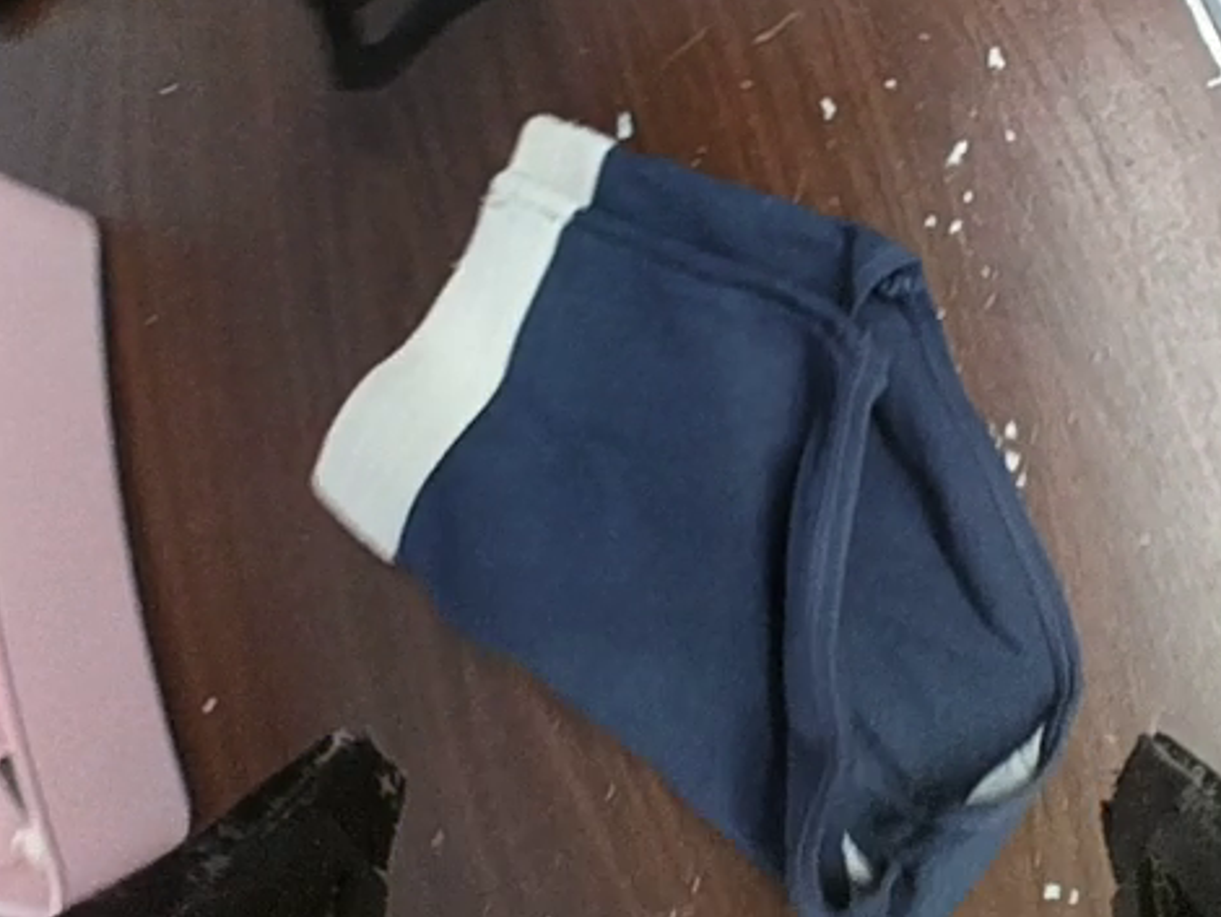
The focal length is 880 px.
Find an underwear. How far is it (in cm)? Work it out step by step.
Location: (715, 580)
Opposite edges: (575, 705), (931, 302)
Apparent span = sqrt((931 - 575)^2 + (705 - 302)^2) = 538 px
Real span: about 14.8 cm
Distance = focal length * real span / apparent span = 880 * 14.8 / 538 = 24.2 cm
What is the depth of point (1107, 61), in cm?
23.8
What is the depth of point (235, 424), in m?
0.30
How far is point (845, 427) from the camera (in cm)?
22.6
